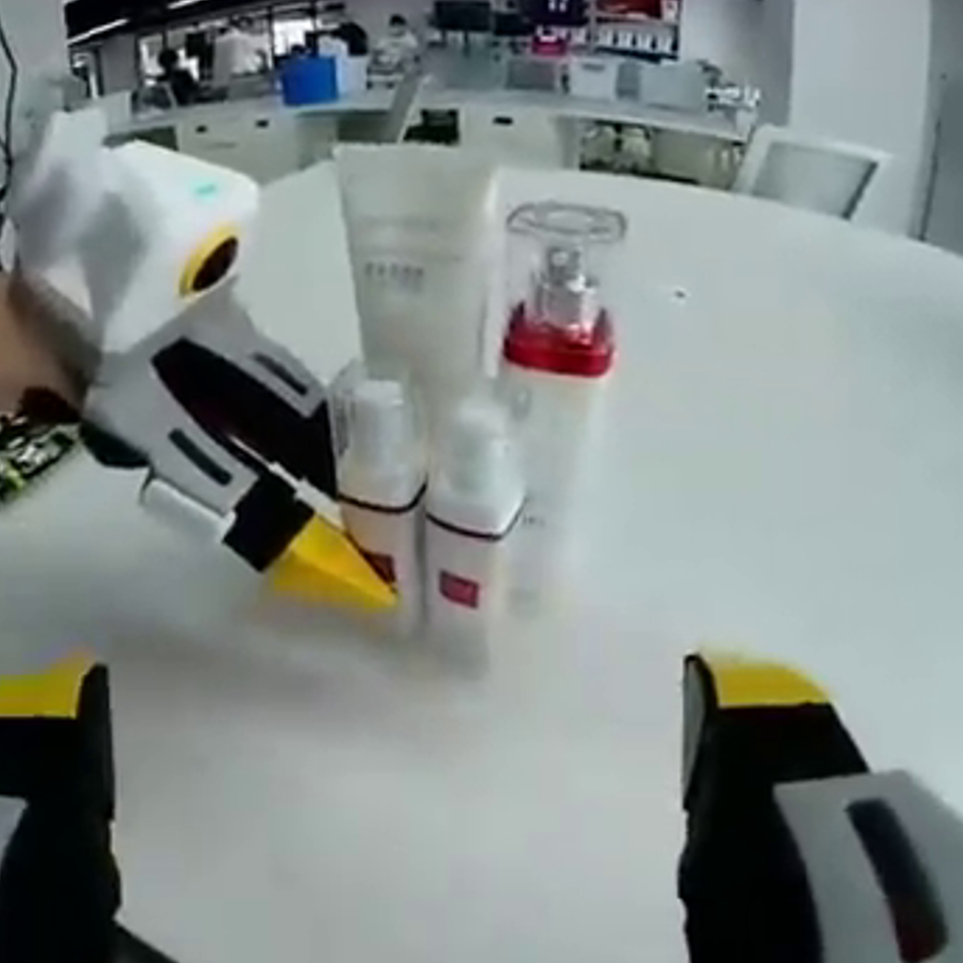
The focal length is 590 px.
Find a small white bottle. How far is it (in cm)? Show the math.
Pixel: (382, 477)
Edges: (342, 503), (421, 503)
Span in pixels = 421 - 342 = 79 px
Real span ≈ 2.7 cm
Distance = focal length · real span / span in pixels = 590 · 2.7 / 79 = 20.2 cm
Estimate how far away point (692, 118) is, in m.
2.22
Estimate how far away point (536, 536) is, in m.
0.23
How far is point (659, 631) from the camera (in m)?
0.23
